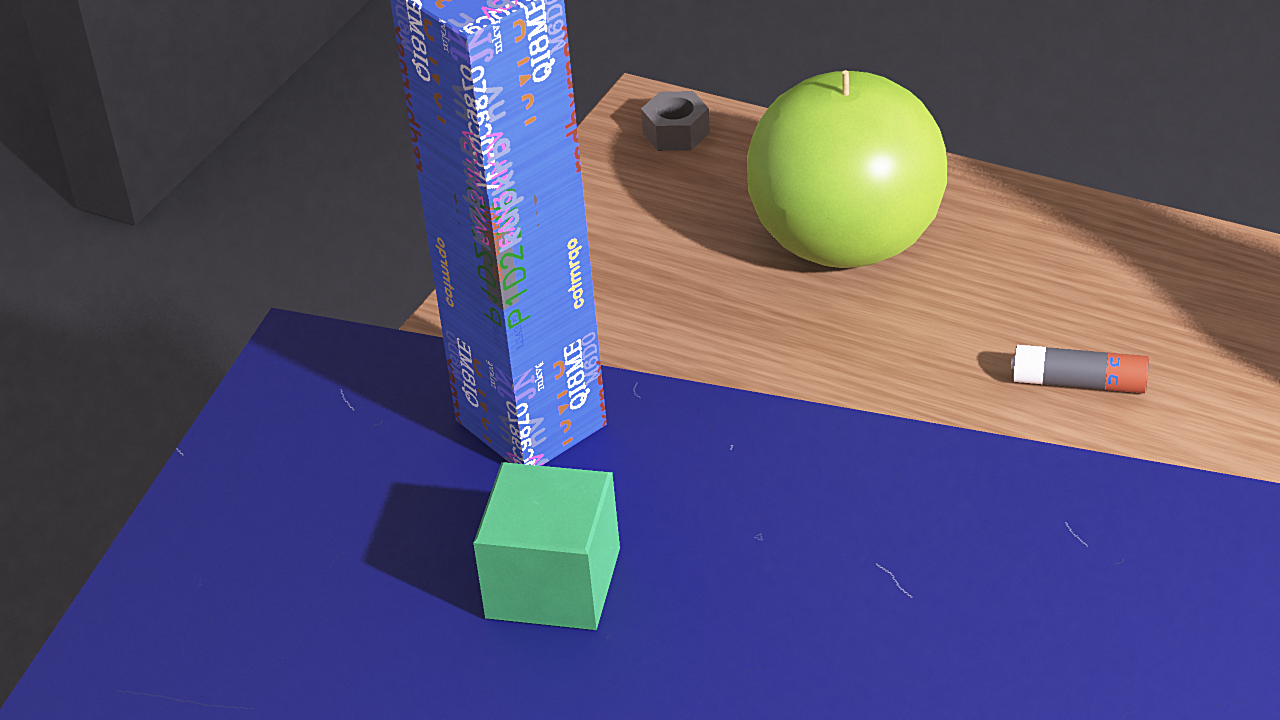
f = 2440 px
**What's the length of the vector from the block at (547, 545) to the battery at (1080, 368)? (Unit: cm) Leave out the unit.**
22.7

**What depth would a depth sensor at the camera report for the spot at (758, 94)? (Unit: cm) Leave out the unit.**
229.3

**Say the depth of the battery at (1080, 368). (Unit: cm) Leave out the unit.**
92.1

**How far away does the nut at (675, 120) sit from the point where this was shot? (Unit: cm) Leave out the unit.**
105.5

